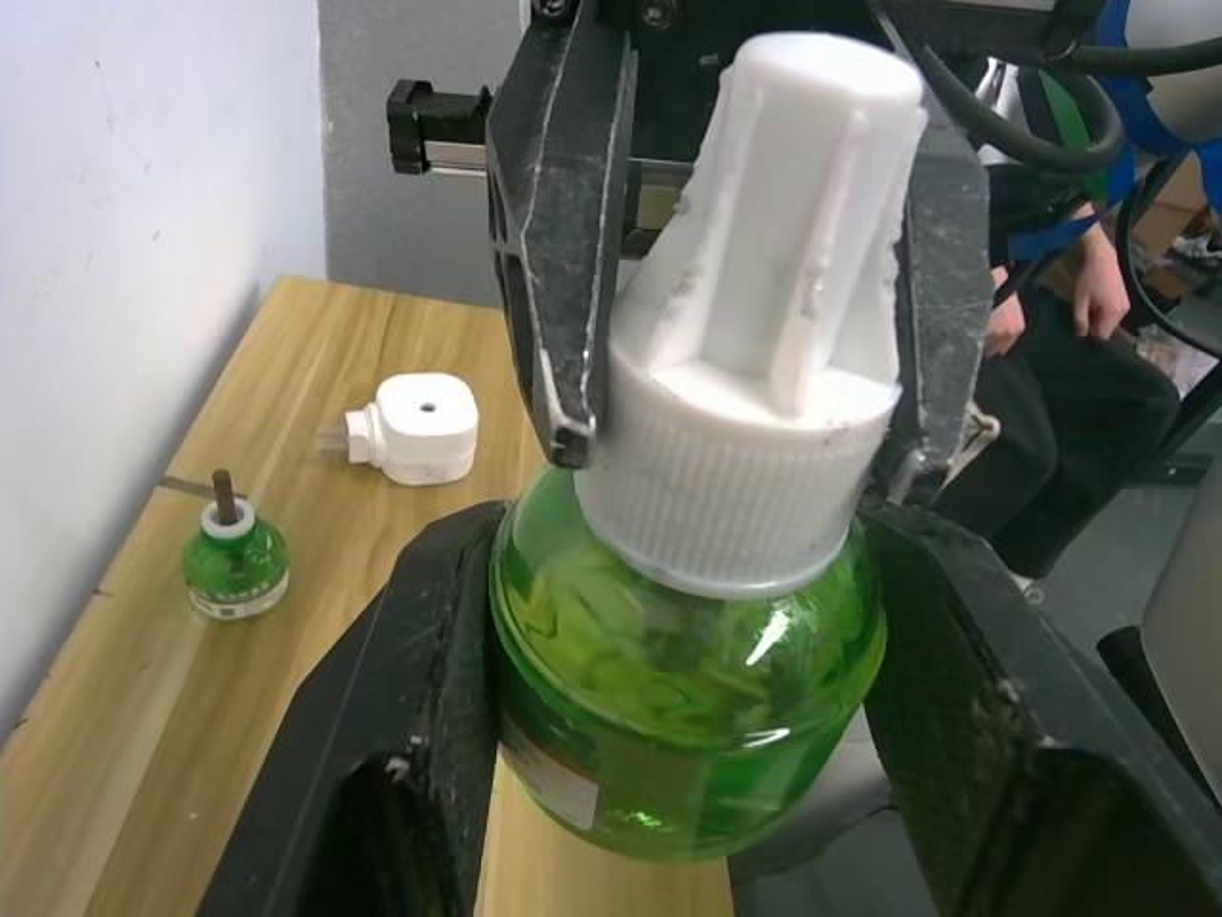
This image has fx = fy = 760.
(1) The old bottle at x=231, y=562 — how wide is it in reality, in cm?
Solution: 4.2 cm or so.
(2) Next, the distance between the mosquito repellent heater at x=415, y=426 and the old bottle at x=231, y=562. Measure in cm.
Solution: About 11.4 cm.
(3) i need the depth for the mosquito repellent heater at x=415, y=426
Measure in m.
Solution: I'd say 0.398 m.
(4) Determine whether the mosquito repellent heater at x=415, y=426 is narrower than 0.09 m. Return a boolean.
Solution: true
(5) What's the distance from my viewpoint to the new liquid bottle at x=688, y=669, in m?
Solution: Roughly 0.066 m from the viewpoint.
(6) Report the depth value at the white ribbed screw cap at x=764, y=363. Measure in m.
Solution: Close to 0.058 m.
